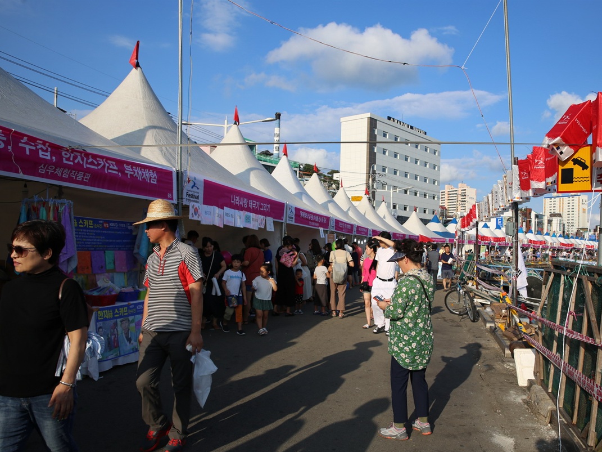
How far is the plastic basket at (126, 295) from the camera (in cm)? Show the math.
Edge pixels: (117, 296), (139, 293)
True size ≈ 31.6 cm
Apparent size = √((139 - 117)² + (296 - 293)²) = 22 px
Focal length ≈ 420 px
Depth = focal length × true size / apparent size = 420 × 31.6 / 22 = 603.3 cm
